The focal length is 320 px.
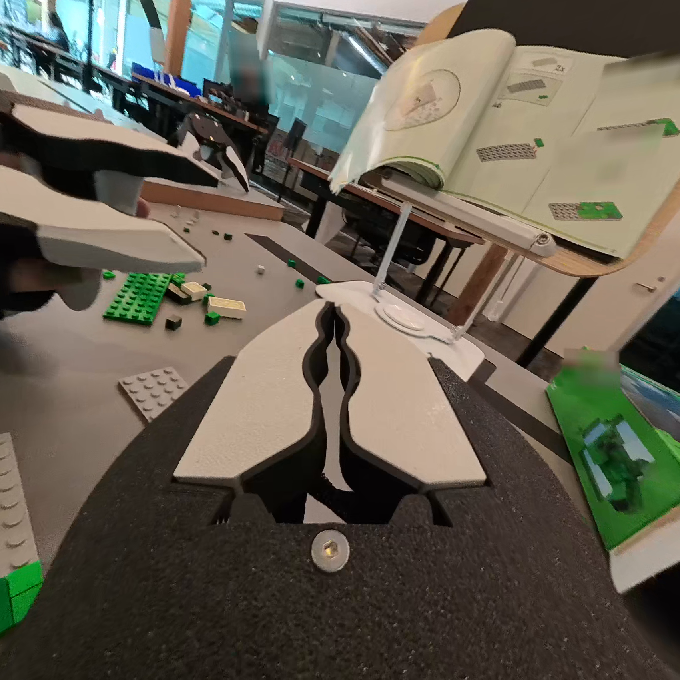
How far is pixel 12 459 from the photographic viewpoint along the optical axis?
137 mm

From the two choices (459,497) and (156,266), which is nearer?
(459,497)

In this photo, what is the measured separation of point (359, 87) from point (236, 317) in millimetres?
5049

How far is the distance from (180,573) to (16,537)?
121mm

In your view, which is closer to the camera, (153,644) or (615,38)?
(153,644)

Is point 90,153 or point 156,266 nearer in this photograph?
point 156,266

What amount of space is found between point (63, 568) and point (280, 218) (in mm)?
727

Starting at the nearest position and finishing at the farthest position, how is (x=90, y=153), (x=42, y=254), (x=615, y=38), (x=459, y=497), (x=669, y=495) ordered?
(x=459, y=497)
(x=42, y=254)
(x=90, y=153)
(x=669, y=495)
(x=615, y=38)

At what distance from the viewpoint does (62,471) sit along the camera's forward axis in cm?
14.2

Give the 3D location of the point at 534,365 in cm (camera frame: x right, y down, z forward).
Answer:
(165.3, 20.2, 278.9)

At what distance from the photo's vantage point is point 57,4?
4.28 m

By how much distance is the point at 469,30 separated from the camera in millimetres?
368

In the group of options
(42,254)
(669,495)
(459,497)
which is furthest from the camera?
(669,495)

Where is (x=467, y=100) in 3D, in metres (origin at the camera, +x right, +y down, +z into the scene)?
(0.130, -0.247, 0.324)

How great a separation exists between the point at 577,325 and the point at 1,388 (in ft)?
12.88

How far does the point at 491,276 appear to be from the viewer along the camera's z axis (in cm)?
227.2

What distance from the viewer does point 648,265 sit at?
9.248ft

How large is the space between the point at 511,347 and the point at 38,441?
3.25 meters

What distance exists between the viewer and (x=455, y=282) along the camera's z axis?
374.9 centimetres

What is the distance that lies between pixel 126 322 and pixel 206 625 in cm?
24.8

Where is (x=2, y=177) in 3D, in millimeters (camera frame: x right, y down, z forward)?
(-126, -61, 116)

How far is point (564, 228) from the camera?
1.033ft

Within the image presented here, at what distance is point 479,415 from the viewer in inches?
3.09
